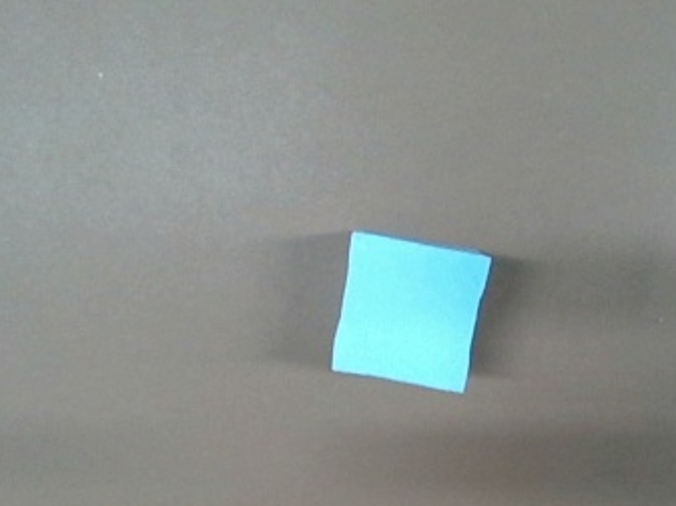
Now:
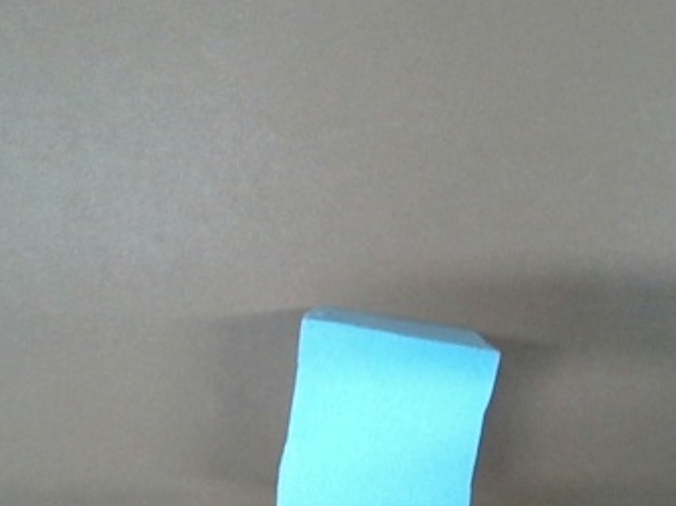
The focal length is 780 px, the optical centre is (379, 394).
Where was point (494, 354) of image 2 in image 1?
[487, 258]
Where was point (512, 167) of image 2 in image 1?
[507, 124]
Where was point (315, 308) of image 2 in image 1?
[359, 229]
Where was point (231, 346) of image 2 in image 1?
[294, 260]
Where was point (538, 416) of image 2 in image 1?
[525, 316]
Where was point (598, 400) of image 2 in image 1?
[571, 304]
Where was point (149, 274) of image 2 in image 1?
[234, 204]
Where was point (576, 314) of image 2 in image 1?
[555, 237]
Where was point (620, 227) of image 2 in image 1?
[589, 171]
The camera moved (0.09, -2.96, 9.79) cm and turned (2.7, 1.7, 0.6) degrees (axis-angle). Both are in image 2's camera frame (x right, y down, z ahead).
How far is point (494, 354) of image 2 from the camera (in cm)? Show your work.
Same point in image 1: (487, 258)
Lens distortion: small
Corrected for the turn = (487, 258) rotated by (-2.7, -1.7, -0.6) degrees = (462, 295)
Disparity in y = 295 - 354 = -59 px
Pixels from centre = 295 - 394 = -99 px
Depth = (focal length * move down - pixels from centre * move ahead) / disparity = (780 * (-2.96) - (-99) * 9.79) / (-59) = (-2308.8 - (-969.21)) / (-59) = -1339.59 / (-59) = 22.7 cm
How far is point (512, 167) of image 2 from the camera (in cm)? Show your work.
Same point in image 1: (507, 124)
Lens distortion: small
Corrected for the turn = (507, 124) rotated by (-2.7, -1.7, -0.6) degrees = (479, 164)
Disparity in x = 479 - 512 = -33 px
Pixels from centre = 479 - 379 = 100 px
Depth = (focal length * move right - pixels from centre * move ahead) / disparity = (780 * 0.09 - 100 * 9.79) / (-33) = (70.2 - 979) / (-33) = -908.8 / (-33) = 27.5 cm
